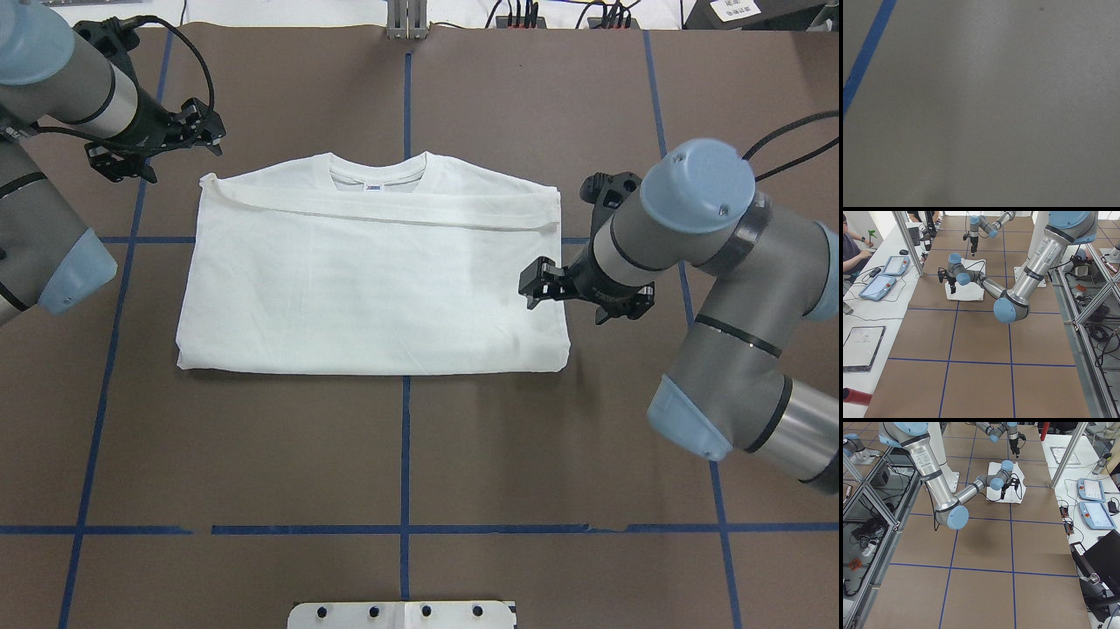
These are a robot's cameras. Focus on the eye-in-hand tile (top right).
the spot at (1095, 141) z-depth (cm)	29.2
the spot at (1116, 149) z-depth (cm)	29.4
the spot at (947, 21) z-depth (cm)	28.8
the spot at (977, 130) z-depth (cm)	26.9
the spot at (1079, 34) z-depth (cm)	31.6
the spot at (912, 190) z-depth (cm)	24.5
